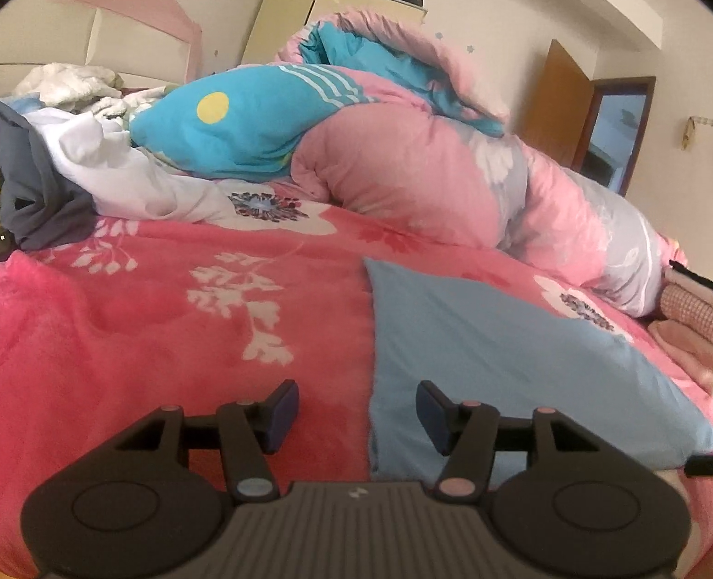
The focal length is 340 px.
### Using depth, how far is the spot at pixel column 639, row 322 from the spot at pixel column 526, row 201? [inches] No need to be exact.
20 inches

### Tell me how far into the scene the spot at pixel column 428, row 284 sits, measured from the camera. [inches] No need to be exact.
14 inches

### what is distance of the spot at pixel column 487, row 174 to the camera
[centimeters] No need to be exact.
57 centimeters

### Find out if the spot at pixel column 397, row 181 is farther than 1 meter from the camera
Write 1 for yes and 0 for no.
0

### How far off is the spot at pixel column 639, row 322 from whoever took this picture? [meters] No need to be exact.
0.69 meters

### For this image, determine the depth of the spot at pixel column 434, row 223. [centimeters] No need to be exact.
56 centimeters

